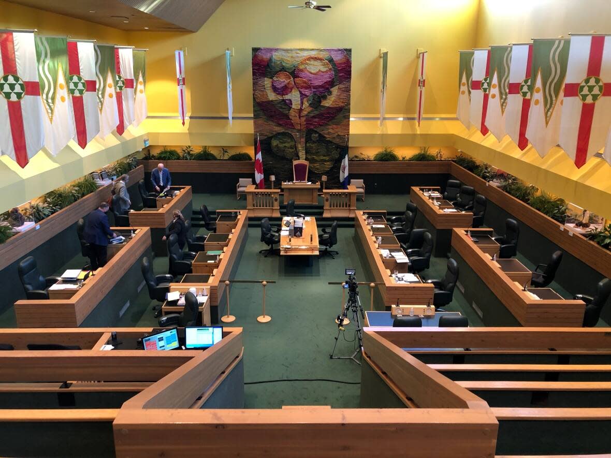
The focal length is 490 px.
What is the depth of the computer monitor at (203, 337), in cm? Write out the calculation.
Edge pixels: (184, 337), (222, 336)
Physical span ≈ 38.6 cm
Apparent span = √((222 - 184)² + (337 - 336)²) = 38 px
Depth = focal length · physical span / apparent span = 490 · 38.6 / 38 = 497.7 cm
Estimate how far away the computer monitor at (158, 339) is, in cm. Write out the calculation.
Edge pixels: (142, 344), (178, 337)
Physical span ≈ 37.0 cm
Apparent span = √((178 - 142)² + (344 - 337)²) = 37 px
Depth = focal length · physical span / apparent span = 490 · 37.0 / 37 = 490.0 cm
